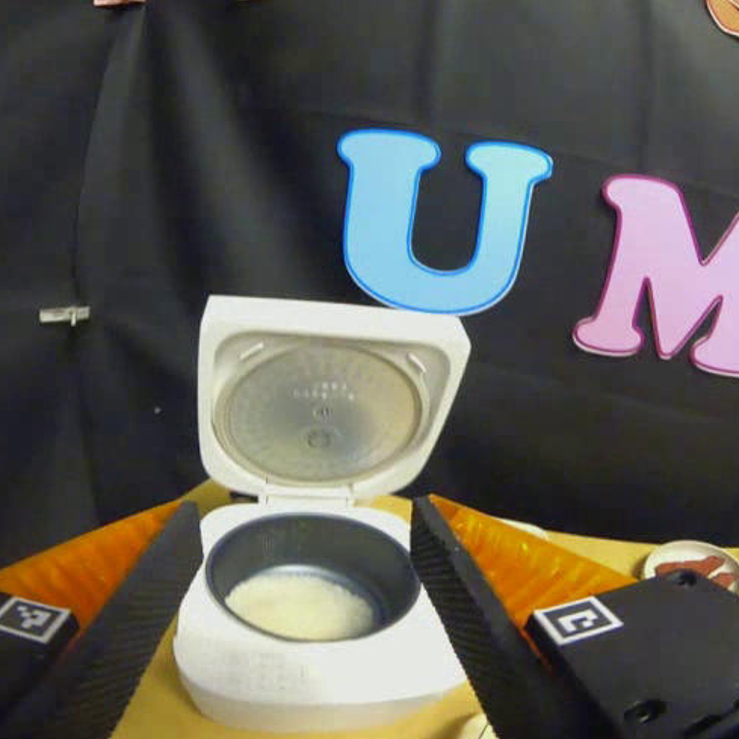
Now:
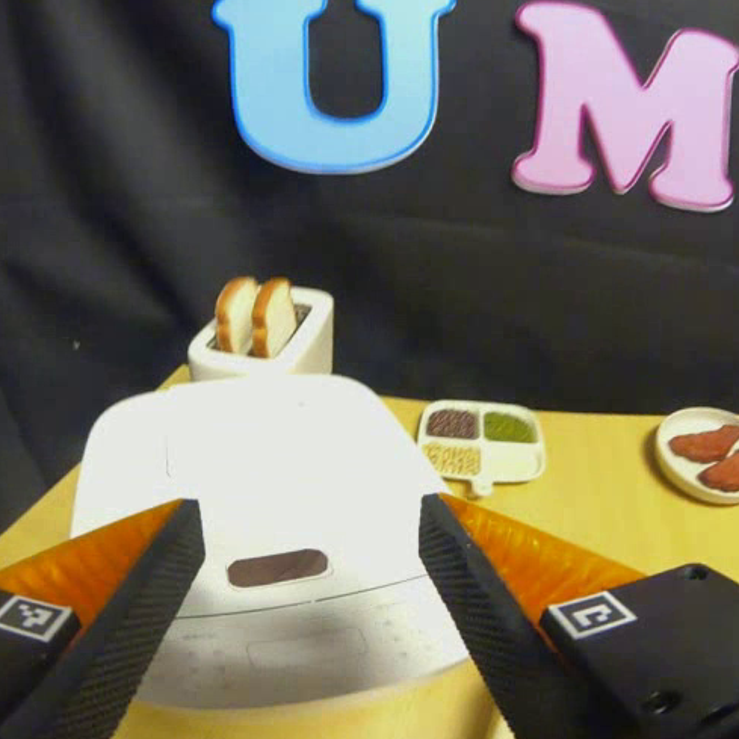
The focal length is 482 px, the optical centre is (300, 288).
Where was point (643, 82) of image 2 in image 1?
[703, 258]
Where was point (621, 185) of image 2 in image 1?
[666, 352]
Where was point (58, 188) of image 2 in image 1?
[173, 274]
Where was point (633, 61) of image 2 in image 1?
[699, 237]
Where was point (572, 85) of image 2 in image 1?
[639, 260]
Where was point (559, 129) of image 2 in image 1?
[621, 299]
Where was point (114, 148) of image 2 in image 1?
[232, 253]
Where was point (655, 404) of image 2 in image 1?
[652, 536]
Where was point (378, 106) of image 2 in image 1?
[468, 262]
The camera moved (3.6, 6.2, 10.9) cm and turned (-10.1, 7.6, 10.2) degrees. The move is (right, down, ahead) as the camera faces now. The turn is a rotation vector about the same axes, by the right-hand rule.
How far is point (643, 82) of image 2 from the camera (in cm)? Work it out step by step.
Same point in image 1: (703, 258)
Lens distortion: too large to triangulate
Depth ≈ 45.3 cm
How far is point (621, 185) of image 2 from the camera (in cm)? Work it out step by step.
Same point in image 1: (666, 352)
Lens distortion: too large to triangulate
Depth ≈ 51.9 cm
